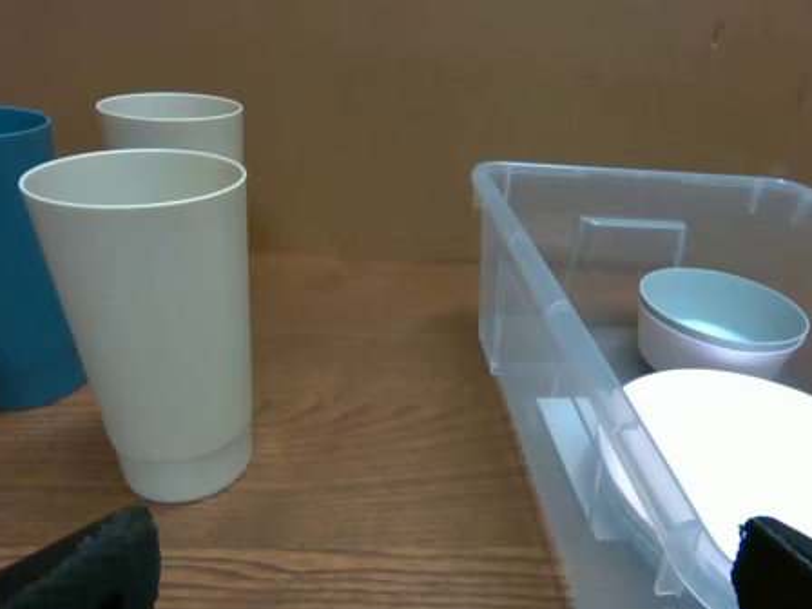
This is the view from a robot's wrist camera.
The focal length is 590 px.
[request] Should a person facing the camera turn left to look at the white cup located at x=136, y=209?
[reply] no
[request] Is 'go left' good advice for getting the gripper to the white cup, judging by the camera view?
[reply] yes
